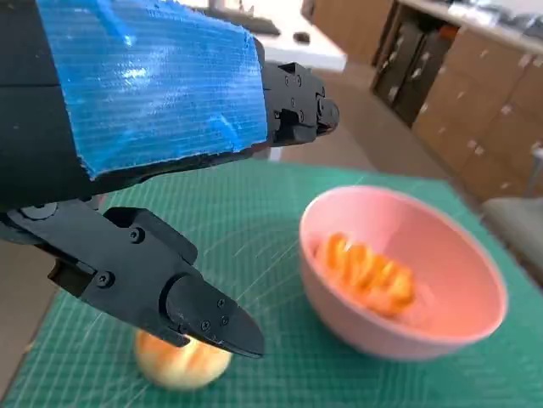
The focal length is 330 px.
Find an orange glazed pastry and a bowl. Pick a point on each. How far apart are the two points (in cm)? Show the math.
Orange glazed pastry: at (377, 282), depth: about 32.9 cm
Bowl: at (462, 302), depth: about 33.0 cm
Difference in the image plane: about 8.8 cm
Depth difference = 33.0 - 32.9 = 0.1 cm
Total distance = sqrt(difference in the image plane^2 + depth difference^2) = sqrt(8.8^2 + 0.1^2) = 8.8 cm
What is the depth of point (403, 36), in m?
2.826
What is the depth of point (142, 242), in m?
0.084
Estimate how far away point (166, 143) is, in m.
0.066
